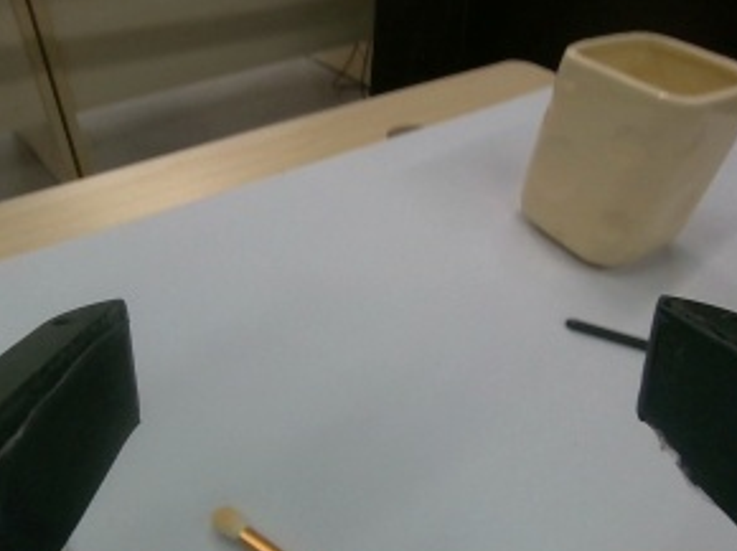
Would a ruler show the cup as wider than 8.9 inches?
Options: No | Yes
No
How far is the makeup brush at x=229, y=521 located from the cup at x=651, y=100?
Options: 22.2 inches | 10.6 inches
10.6 inches
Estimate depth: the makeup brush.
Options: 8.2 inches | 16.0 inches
8.2 inches
